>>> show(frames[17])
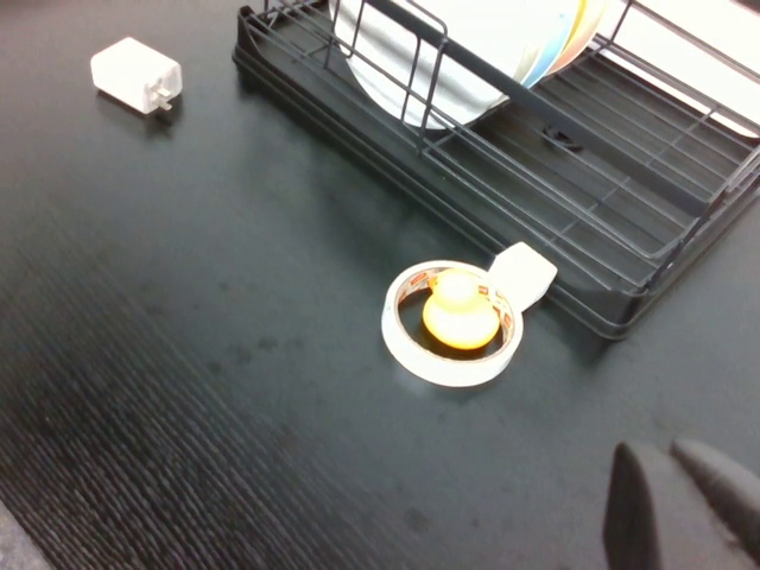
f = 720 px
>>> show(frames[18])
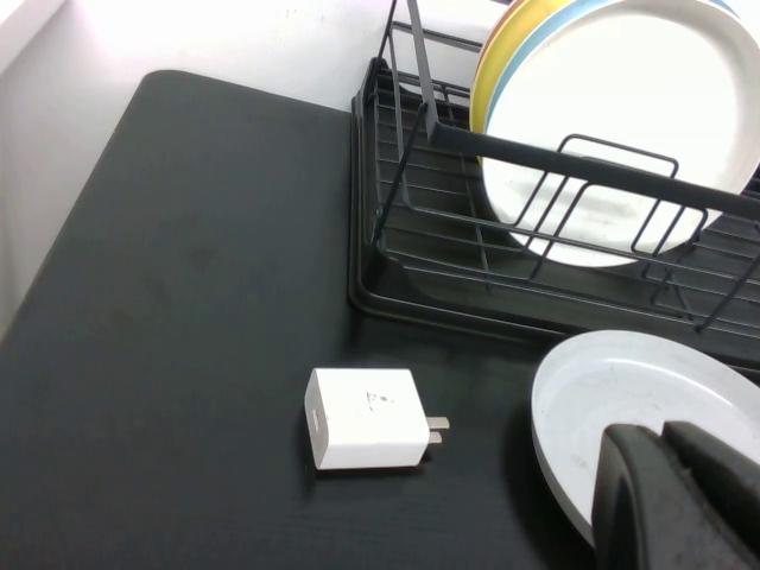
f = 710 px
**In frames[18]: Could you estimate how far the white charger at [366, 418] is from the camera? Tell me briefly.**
Maybe 36.4 cm.

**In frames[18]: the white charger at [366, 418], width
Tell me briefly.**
Probably around 5.2 cm.

